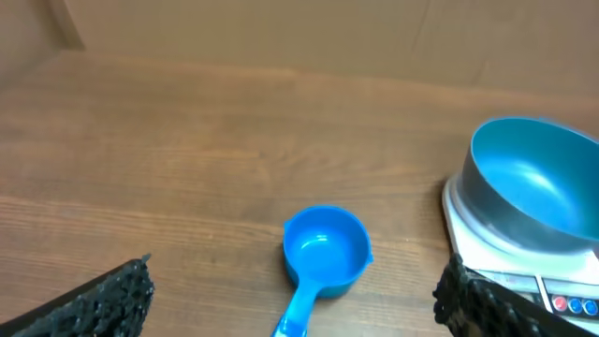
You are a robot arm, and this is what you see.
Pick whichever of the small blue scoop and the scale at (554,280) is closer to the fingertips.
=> small blue scoop
